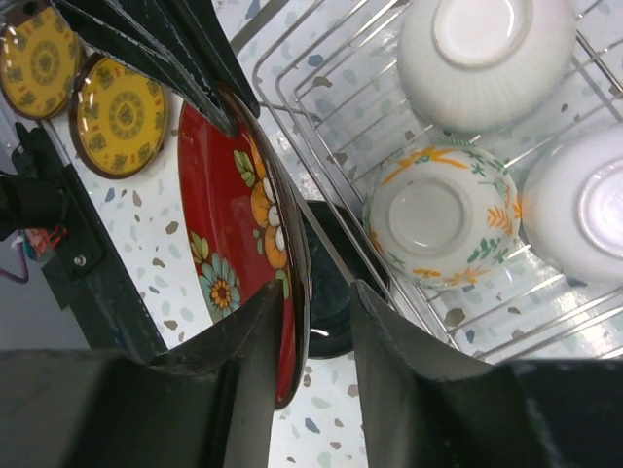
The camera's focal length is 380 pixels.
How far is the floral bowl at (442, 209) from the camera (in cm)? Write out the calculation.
Physical size ≈ 11.1 cm
Opposite edges: (364, 216), (520, 216)
Size in pixels = 520 - 364 = 156 px
Distance = focal length × physical size / size in pixels = 380 × 11.1 / 156 = 27.0 cm
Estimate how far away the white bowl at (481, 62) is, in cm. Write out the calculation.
Physical size ≈ 10.5 cm
Opposite edges: (398, 66), (568, 66)
Size in pixels = 568 - 398 = 170 px
Distance = focal length × physical size / size in pixels = 380 × 10.5 / 170 = 23.5 cm
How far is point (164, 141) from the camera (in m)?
0.433
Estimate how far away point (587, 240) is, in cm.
22.9
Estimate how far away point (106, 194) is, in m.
0.471
